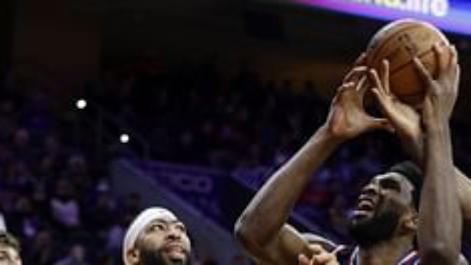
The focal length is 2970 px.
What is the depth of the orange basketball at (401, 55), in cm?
1052.8
